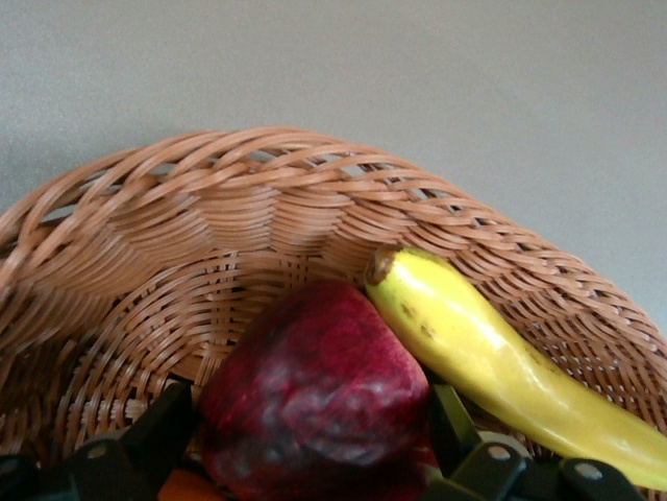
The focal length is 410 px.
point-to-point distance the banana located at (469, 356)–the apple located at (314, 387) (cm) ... 6.1
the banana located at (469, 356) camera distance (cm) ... 14.8
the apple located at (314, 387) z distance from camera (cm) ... 12.3
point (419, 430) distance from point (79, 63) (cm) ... 18.6
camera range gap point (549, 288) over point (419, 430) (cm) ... 3.1
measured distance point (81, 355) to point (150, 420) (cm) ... 5.2
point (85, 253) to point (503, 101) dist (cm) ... 21.1
